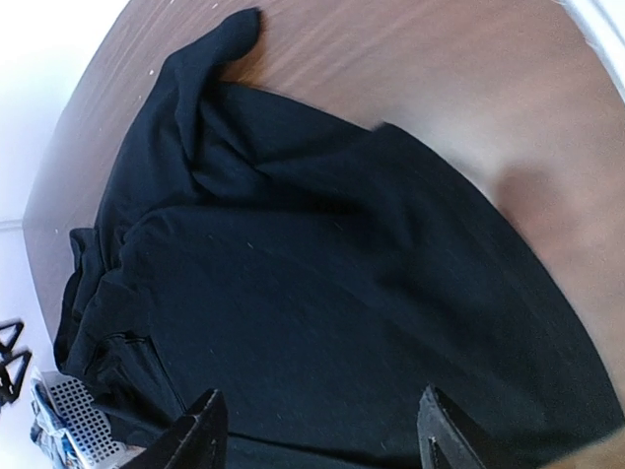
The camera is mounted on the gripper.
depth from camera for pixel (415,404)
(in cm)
20.1 centimetres.
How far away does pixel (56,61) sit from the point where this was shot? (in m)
0.377 metres.
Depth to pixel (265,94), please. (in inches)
9.1 inches.
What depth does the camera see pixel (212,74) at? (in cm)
24.4 centimetres.
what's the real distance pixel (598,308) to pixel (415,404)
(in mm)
134 millimetres.
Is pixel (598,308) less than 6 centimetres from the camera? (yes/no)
No.
